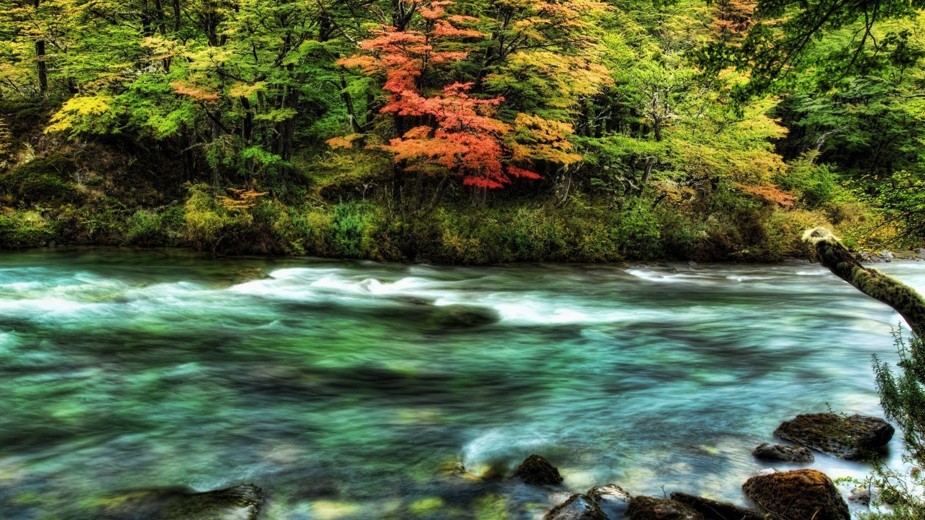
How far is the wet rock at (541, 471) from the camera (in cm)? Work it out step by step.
Endpoints: (514, 475), (561, 475)
Real span ~ 38.5 cm
Span in the image = 561 - 514 = 47 px
Focal length ~ 610 px
Depth = focal length * real span / span in the image = 610 * 38.5 / 47 = 499.7 cm
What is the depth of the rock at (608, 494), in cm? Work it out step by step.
Endpoints: (586, 494), (630, 496)
Real span ~ 33.7 cm
Span in the image = sqrt((630 - 586)**2 + (496 - 494)**2) = 44 px
Depth = focal length * real span / span in the image = 610 * 33.7 / 44 = 467.2 cm
